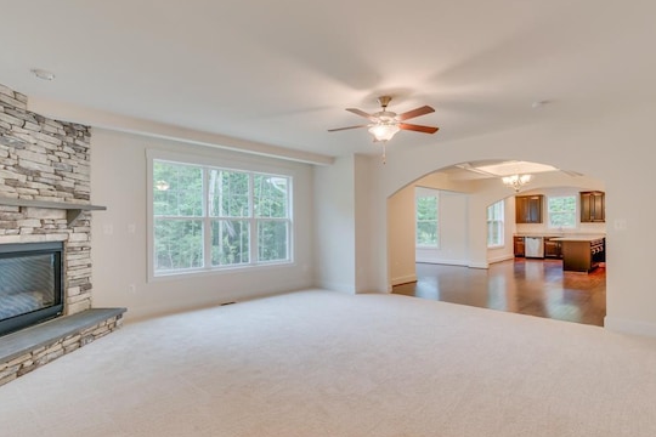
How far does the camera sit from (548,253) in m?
12.3

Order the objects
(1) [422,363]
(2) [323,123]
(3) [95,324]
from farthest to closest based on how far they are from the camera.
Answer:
(2) [323,123] → (3) [95,324] → (1) [422,363]

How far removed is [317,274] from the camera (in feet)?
23.8

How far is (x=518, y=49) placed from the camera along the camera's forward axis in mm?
2789

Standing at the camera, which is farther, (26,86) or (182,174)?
(182,174)

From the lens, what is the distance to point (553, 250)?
1223 cm

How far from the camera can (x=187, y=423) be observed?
2263mm

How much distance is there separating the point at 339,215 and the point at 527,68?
13.8 feet

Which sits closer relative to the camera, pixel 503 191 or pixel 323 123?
pixel 323 123

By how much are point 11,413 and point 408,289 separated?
19.7 feet

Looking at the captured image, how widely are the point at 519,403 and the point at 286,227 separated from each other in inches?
202

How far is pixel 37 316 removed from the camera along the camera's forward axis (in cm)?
379

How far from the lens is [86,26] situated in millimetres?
2489

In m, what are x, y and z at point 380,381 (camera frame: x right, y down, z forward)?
(0.43, 1.32, 2.87)

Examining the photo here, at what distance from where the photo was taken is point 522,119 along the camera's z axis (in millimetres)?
4598

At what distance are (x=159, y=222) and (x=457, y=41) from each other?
4515 millimetres

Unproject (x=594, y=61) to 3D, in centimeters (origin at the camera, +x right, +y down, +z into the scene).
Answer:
(216, -127, 300)

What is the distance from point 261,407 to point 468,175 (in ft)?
27.1

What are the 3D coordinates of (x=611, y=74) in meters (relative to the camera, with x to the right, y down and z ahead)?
(2.50, -1.26, 3.26)

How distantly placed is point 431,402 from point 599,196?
12.1m

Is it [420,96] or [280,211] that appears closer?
[420,96]

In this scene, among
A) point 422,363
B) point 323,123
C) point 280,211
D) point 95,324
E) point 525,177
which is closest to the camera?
point 422,363

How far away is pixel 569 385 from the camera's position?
2.77 meters
